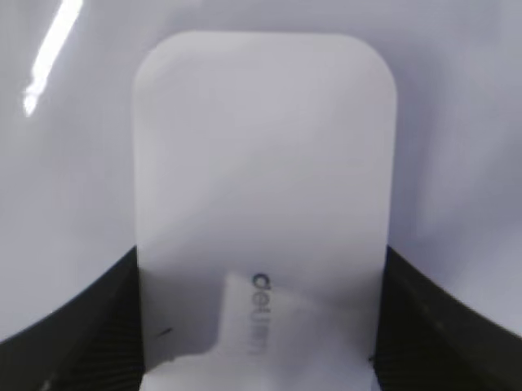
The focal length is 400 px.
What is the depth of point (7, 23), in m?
0.110
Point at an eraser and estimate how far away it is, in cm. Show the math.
Position in the image: (261, 163)
Edge pixels: (135, 211), (389, 211)
Size in the image = 389 − 135 = 254 px
True size ≈ 6.1 cm
Distance = focal length × true size ÷ size in the image = 400 × 6.1 ÷ 254 = 9.6 cm
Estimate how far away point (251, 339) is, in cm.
10.2
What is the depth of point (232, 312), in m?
0.100
